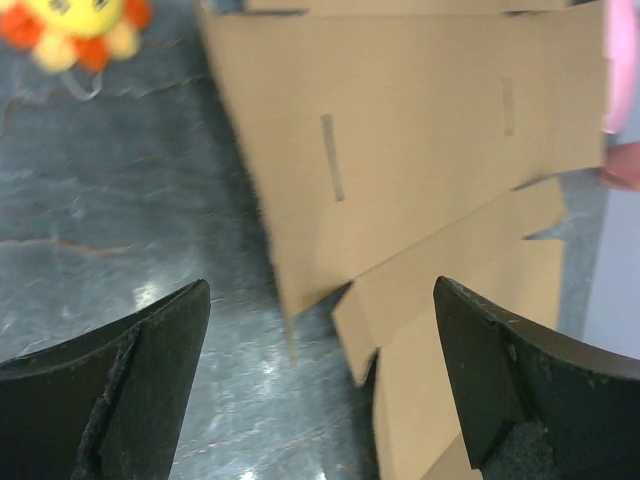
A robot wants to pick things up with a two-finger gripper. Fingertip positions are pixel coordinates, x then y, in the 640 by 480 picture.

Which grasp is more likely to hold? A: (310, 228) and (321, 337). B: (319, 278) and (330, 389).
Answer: B

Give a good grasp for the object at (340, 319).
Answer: [[337, 276], [346, 375]]

